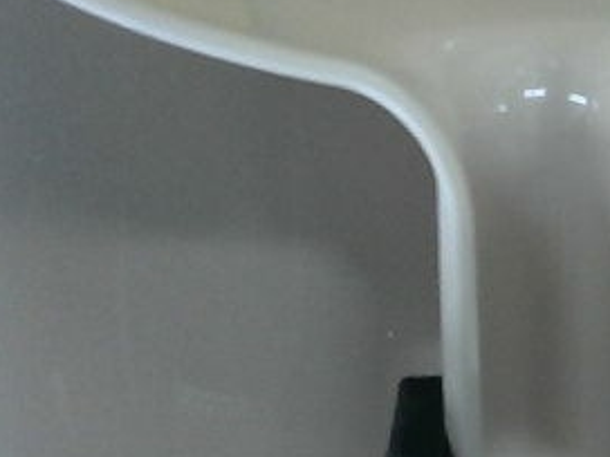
**Question:** distance from camera to the spot at column 514, row 32 (inches)?
**Answer:** 6.2

**Question:** Looking at this photo, what's the depth of the spot at column 348, row 433 (inches)?
**Answer:** 8.7

**Question:** Who's farther from the camera here, the spot at column 478, row 321 or the spot at column 373, row 431?
**Answer:** spot at column 373, row 431

**Question:** What's the depth to the spot at column 454, row 173 (inches)?
**Answer:** 5.4

**Question:** So how far away from us is the spot at column 546, row 366 in this picture (inches)?
**Answer:** 5.5

**Question:** Taking depth into account, what's the distance between the spot at column 546, row 366 and the spot at column 348, row 433 (inches)?
**Answer:** 3.4

**Question:** What's the camera depth reading for the spot at column 496, row 334 (inches)?
**Answer:** 5.5

